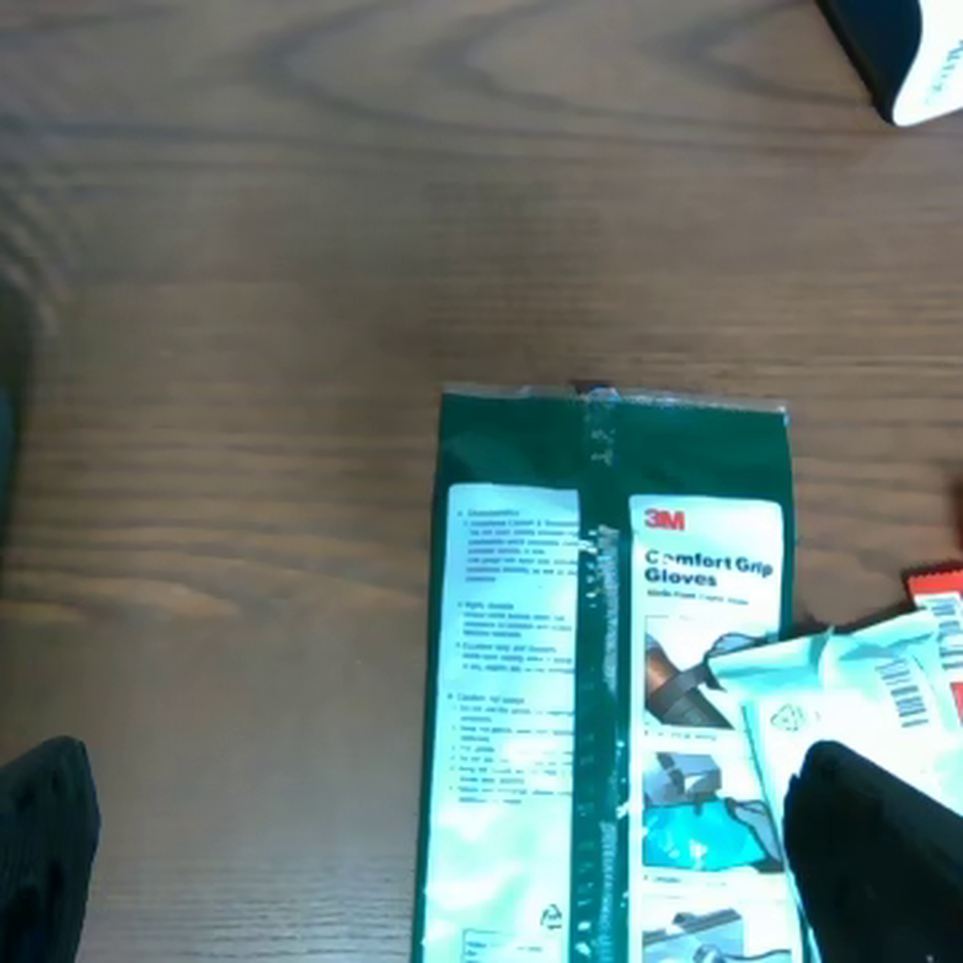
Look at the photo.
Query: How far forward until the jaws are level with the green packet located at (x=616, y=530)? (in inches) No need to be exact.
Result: 9 inches in the pointing direction.
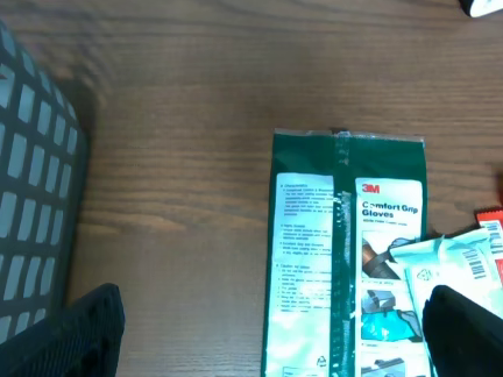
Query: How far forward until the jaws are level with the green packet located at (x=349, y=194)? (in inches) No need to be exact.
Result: 9 inches in the pointing direction.
